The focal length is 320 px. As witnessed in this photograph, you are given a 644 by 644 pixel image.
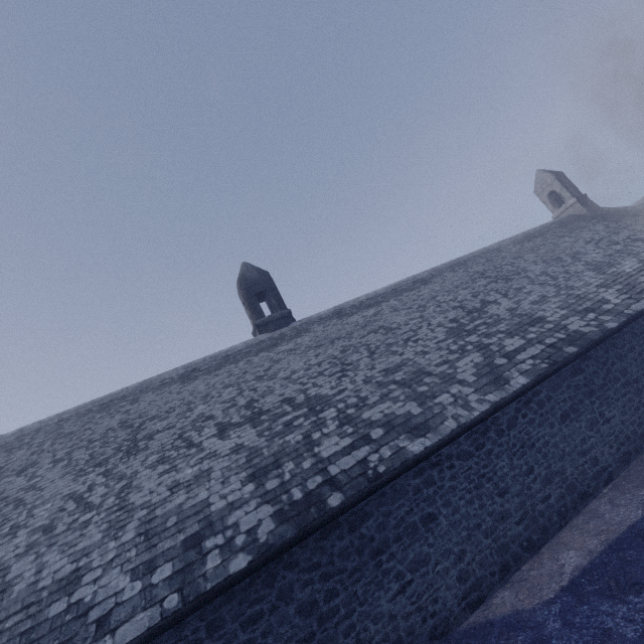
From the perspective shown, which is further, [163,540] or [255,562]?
[163,540]

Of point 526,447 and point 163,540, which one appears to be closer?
point 163,540

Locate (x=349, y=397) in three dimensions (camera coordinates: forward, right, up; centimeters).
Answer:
(935, 80, -221)

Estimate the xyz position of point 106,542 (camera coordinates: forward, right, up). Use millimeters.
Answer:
(6613, -4433, -4536)

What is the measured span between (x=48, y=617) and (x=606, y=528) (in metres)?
10.6

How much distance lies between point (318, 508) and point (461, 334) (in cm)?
767

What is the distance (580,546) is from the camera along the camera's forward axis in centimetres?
643

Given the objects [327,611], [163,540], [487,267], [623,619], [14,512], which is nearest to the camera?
[623,619]

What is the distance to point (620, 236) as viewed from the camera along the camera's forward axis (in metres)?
16.5

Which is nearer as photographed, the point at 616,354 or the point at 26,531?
the point at 26,531

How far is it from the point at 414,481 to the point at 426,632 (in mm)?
2500

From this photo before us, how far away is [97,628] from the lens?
5262 mm

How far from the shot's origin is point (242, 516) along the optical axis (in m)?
6.55

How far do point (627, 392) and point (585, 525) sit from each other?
4.38m

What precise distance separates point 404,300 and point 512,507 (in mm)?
9624

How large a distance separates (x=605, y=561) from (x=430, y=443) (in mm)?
3421

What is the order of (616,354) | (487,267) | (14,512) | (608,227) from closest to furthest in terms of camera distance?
1. (14,512)
2. (616,354)
3. (487,267)
4. (608,227)

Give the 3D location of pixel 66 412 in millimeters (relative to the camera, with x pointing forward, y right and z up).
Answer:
(11703, -9271, -3273)

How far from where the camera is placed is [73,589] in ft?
19.4

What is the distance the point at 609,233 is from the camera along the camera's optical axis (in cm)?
1725

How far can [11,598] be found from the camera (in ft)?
19.6

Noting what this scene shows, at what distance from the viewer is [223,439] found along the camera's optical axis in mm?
8773

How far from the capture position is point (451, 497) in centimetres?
700
